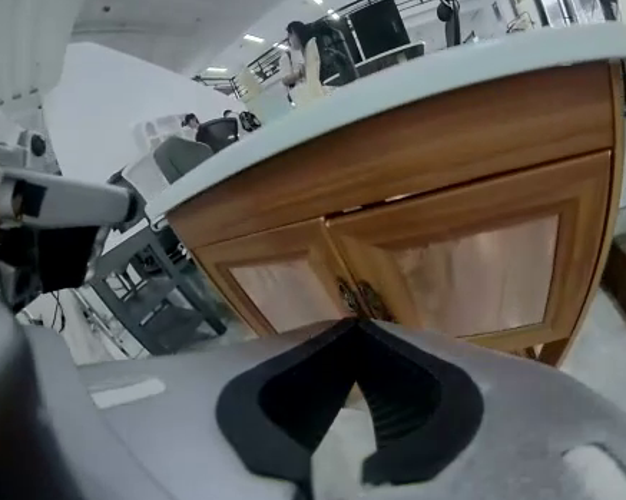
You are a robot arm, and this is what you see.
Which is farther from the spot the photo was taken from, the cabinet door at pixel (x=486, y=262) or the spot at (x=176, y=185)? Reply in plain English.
The spot at (x=176, y=185) lies farther out.

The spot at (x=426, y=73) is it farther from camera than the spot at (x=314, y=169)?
no

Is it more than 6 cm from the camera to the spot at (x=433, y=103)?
yes

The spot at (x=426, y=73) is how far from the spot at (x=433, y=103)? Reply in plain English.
roughly 2.6 cm

